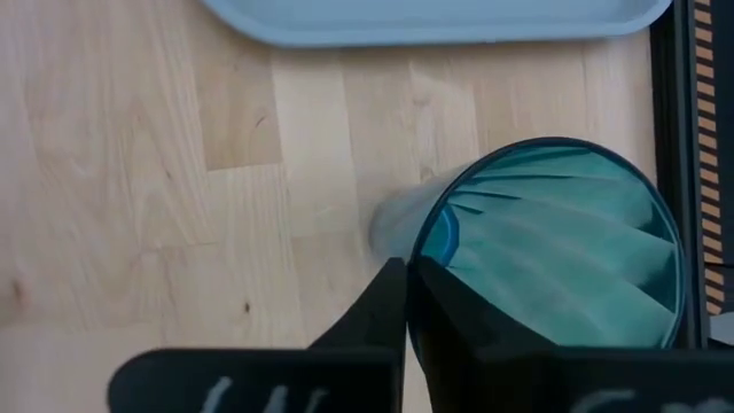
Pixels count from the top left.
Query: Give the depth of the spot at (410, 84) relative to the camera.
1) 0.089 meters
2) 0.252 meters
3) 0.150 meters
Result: 2
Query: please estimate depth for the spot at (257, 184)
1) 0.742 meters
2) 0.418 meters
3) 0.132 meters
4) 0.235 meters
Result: 4
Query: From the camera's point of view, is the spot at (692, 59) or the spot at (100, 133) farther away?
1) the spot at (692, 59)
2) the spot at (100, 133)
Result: 1
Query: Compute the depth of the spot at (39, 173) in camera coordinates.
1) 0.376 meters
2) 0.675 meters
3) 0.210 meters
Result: 3
